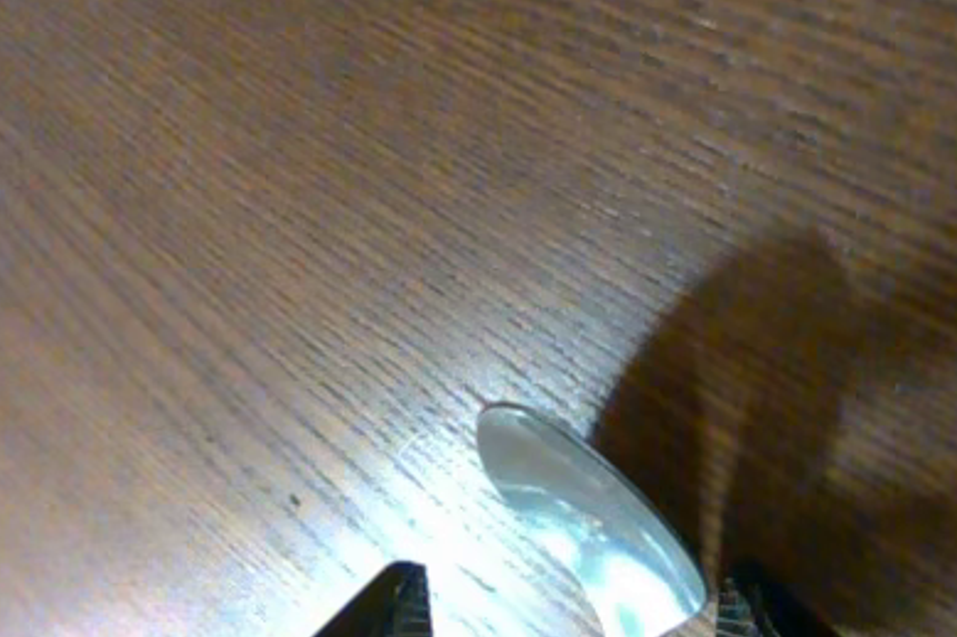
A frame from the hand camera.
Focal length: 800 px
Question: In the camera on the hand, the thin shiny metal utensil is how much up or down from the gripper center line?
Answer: Up: 0.005 meters

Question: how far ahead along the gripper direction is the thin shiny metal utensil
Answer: 0.012 meters

